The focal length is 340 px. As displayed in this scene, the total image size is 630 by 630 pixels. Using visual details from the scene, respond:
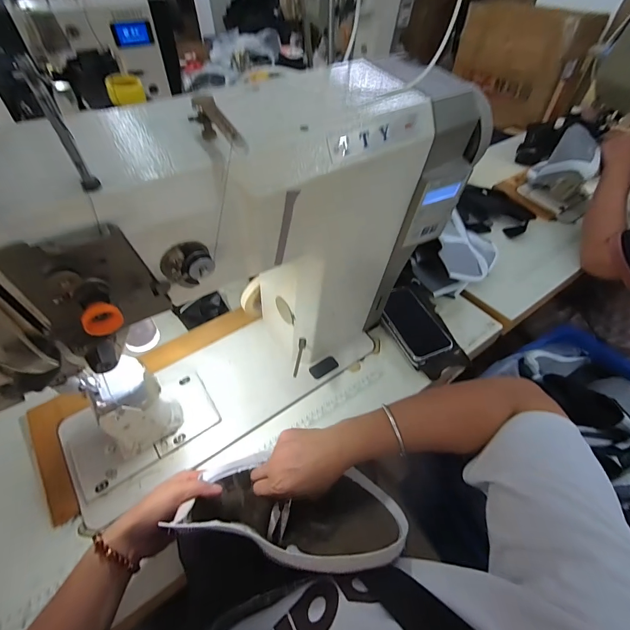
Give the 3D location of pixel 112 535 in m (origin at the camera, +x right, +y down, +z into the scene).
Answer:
(-0.215, 0.233, 0.365)

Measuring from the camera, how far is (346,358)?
2.074 ft

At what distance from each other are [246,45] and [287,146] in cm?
203.7

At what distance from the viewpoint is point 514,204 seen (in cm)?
97.2

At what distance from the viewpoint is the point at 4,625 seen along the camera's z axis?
0.400m

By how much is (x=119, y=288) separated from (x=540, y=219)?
1056 millimetres

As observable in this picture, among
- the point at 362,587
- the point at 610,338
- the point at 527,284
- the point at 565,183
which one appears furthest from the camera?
the point at 565,183

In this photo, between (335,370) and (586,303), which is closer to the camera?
(335,370)

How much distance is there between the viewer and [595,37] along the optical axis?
162.1cm

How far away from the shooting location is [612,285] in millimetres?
837

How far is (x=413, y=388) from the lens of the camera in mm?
590

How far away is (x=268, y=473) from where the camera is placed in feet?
1.362

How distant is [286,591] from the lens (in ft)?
1.027

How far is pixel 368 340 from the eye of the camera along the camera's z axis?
0.659m

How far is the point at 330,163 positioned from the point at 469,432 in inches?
12.85

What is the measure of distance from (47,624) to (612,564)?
1.532 feet

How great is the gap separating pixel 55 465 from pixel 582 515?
0.635 meters

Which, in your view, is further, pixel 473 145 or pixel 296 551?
pixel 473 145

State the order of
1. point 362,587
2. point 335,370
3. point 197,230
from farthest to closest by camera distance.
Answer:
point 335,370 → point 362,587 → point 197,230

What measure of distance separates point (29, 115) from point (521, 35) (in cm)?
257.4

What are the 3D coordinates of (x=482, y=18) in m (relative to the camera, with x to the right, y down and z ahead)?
(0.881, -1.564, 1.741)

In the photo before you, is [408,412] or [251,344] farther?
[251,344]

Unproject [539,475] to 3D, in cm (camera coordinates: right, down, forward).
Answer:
(19.4, 13.8, 29.6)
